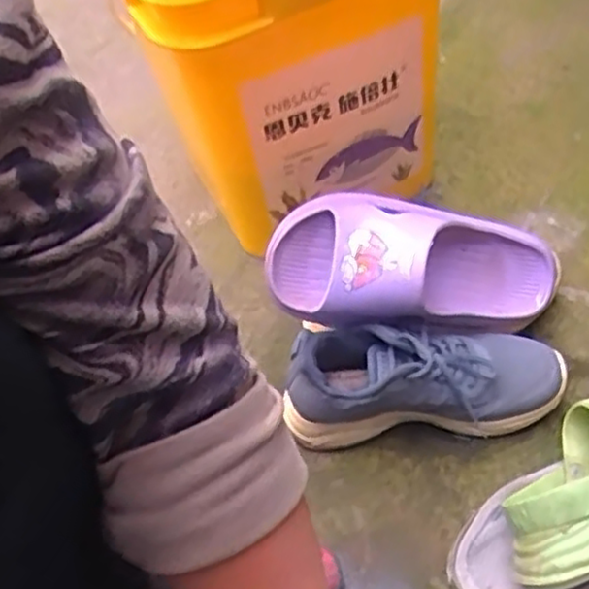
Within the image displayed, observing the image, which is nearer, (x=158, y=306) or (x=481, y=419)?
(x=158, y=306)

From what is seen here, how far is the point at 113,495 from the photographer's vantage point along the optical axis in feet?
0.96

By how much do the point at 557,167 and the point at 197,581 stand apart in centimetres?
69.3

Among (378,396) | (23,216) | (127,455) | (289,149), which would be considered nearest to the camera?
(23,216)

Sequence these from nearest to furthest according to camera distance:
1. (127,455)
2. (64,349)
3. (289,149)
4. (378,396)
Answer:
(64,349) → (127,455) → (378,396) → (289,149)

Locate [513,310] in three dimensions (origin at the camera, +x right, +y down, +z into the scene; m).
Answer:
(0.194, 0.014, 0.622)

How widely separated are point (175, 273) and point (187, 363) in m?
0.04

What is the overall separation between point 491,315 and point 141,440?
0.42 meters

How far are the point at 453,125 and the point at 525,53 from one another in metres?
0.15

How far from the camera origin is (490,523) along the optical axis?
550 millimetres

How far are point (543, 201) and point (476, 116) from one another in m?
0.16

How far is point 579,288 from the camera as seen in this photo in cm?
70.1

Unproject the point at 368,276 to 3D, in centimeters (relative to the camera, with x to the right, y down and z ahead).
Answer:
(5.8, -1.4, 55.9)

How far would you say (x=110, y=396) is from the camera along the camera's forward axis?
0.26 meters

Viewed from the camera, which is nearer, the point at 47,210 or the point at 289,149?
the point at 47,210

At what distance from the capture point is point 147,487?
0.28m

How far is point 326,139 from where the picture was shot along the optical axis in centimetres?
68.3

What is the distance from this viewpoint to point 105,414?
0.872 feet

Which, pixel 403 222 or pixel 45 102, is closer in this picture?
pixel 45 102

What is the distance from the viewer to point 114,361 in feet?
0.84

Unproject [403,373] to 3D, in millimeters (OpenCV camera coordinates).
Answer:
(84, 61, 548)

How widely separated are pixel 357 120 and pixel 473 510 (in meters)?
0.37

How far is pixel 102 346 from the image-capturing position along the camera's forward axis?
0.835ft
